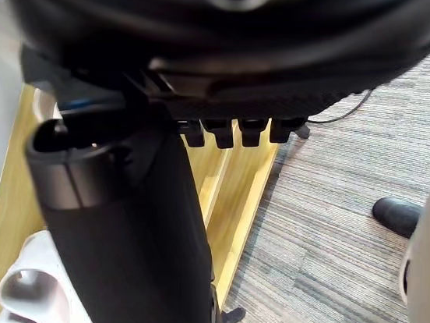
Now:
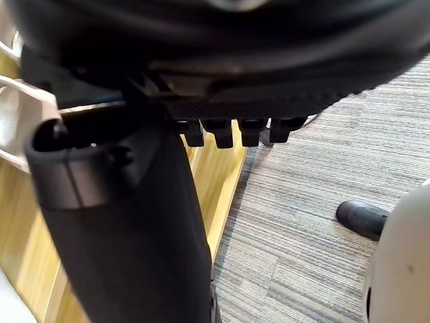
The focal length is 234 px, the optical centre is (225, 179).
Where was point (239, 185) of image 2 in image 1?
[271, 176]
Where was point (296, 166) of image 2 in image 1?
[332, 159]
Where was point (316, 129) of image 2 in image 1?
[356, 120]
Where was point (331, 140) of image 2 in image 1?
[372, 132]
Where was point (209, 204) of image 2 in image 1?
[240, 194]
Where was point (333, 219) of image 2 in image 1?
[369, 216]
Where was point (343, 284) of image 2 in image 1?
[374, 282]
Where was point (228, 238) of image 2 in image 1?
[258, 228]
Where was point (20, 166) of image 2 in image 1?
hidden
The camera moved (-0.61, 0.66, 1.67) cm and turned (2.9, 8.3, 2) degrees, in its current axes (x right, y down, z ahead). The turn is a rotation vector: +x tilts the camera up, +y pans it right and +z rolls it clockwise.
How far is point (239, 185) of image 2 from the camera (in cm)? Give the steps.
In image 1: (271, 176)
Lens distortion: small
Without the rotation = (271, 176) rotated by (-2.9, -8.3, -2) degrees = (237, 187)
Disparity in x = 237 - 239 = -2 px, too small to triangulate
Estimated depth: about 66.4 cm
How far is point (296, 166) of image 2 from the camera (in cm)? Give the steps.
In image 1: (332, 159)
Lens distortion: small
Without the rotation = (332, 159) rotated by (-2.9, -8.3, -2) degrees = (293, 169)
Disparity in x = 293 - 296 = -3 px, too small to triangulate
Estimated depth: about 60.1 cm
